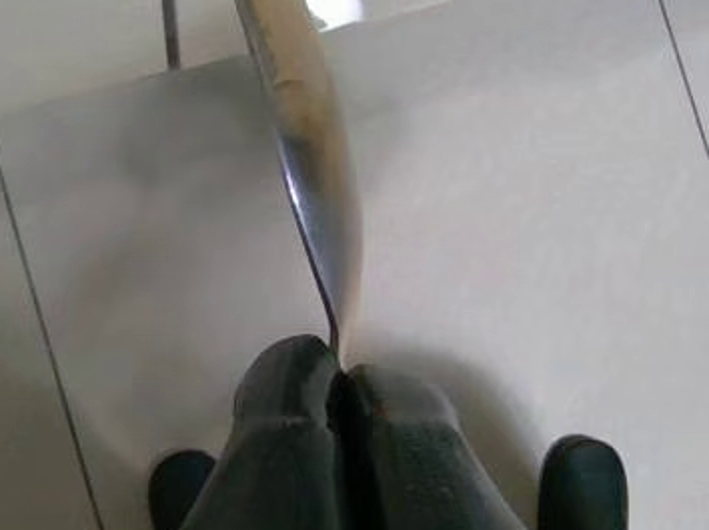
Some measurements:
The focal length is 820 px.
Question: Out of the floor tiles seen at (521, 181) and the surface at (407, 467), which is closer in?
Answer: the surface at (407, 467)

